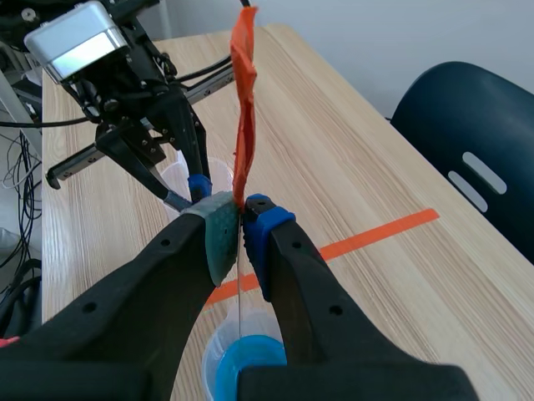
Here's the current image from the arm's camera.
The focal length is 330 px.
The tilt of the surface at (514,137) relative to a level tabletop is 61°.
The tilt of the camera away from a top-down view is 39°.
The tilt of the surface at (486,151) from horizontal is 81°.
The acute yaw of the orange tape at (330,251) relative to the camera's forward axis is 67°.
